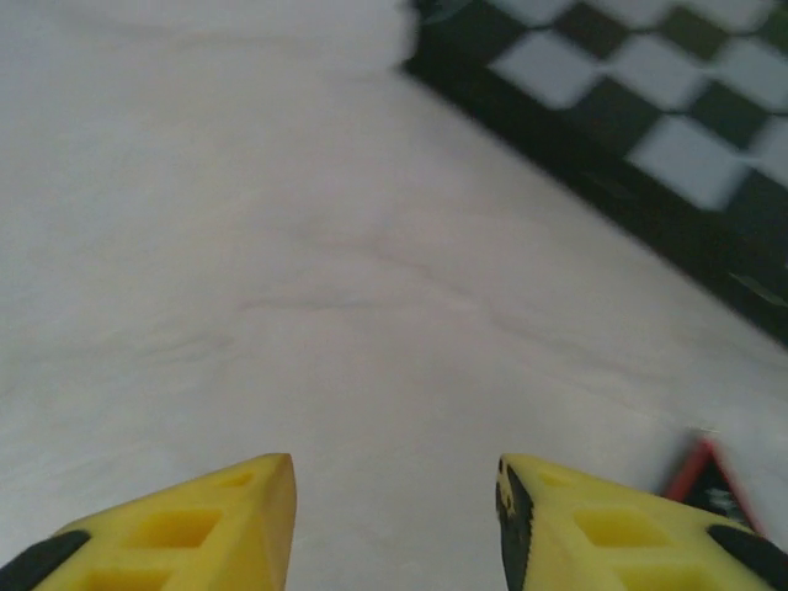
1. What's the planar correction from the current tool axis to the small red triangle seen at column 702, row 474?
right: 12.5 cm, then down: 7.8 cm
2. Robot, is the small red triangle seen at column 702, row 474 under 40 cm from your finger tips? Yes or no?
yes
